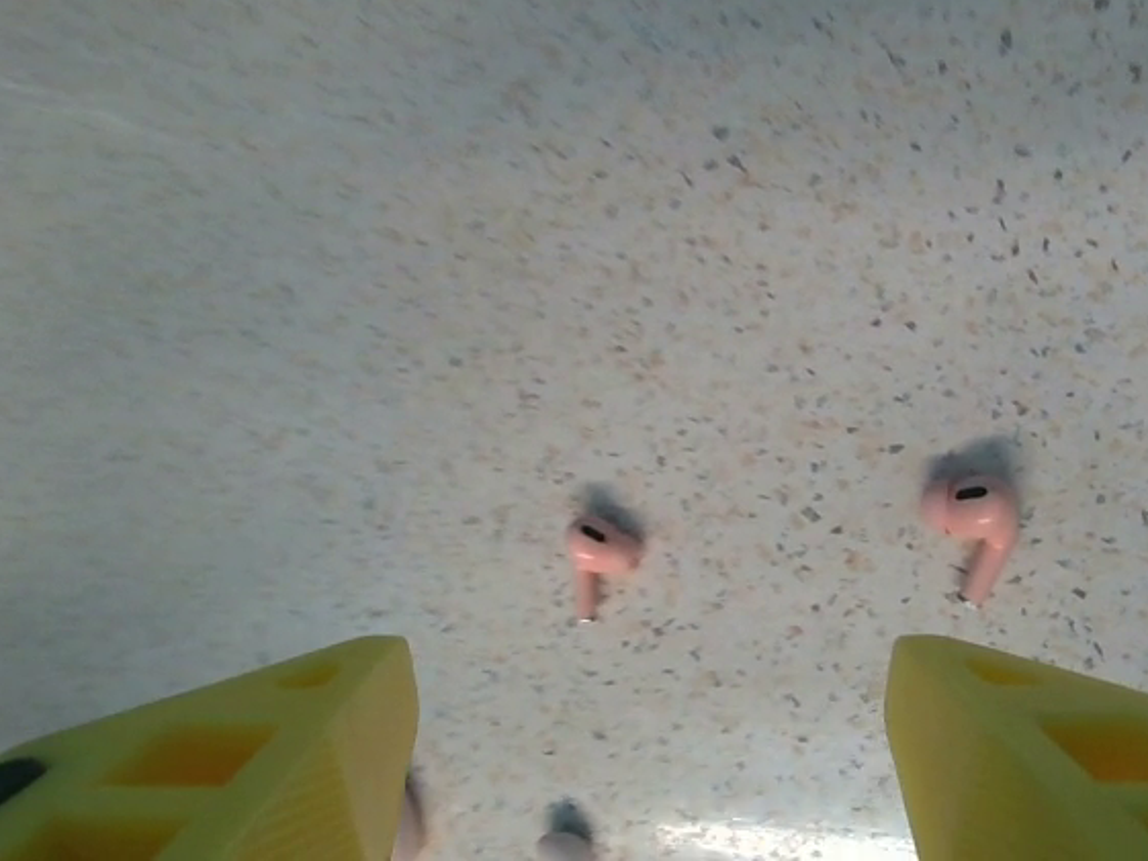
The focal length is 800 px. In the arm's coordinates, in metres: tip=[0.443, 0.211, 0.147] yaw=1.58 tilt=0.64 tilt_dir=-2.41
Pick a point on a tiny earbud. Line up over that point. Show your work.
Tiny earbud: pixel (973, 508)
Where the gripper would land: (864, 513)
Offset right in the picture ≈ 0.027 m
Offset up in the picture ≈ 0.005 m
Picture right, in the arm's axes = (cos(yaw), sin(yaw)) = (cos(1.58), sin(1.58)) = (-0.009, 1.000)
Picture up, in the arm's axes = (-sin(yaw), cos(yaw)) = (-1.000, -0.009)
Move = offset right × picture right + offset up × picture up = 0.027 × (-0.009, 1.000) + 0.005 × (-1.000, -0.009) = (-0.005, 0.027) m
Target = tip + move = (0.443, 0.211) + (-0.005, 0.027) = (0.438, 0.238) m
Length of the move = √((-0.005)² + 0.027²) = 0.027 m
Lined up already (within 0.02 m)? 0.027 ≥ 0.02, so no
